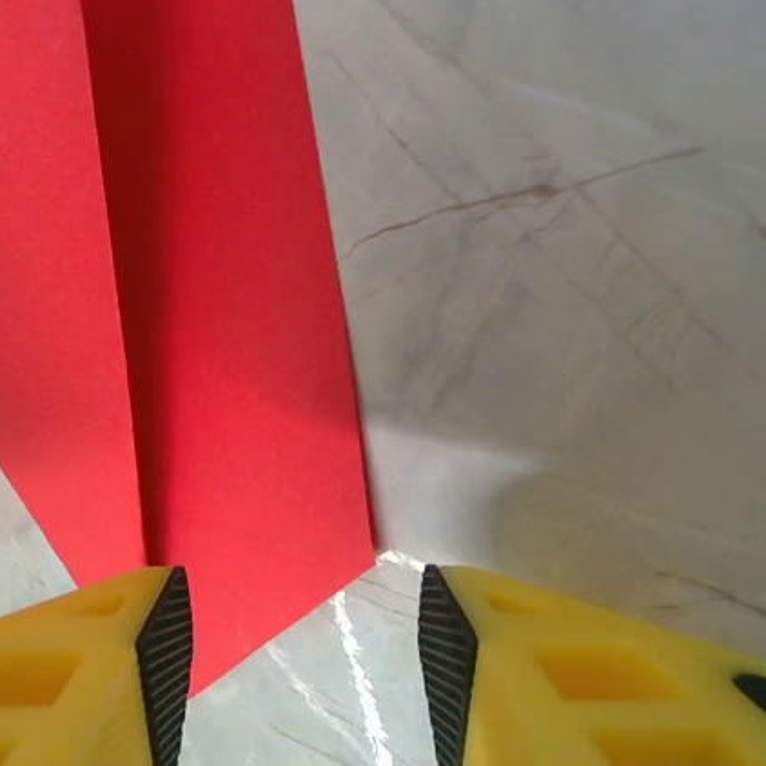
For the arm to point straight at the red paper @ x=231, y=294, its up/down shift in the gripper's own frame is 3 cm up.
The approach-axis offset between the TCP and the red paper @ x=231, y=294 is 3 cm.
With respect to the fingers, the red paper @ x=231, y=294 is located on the left.
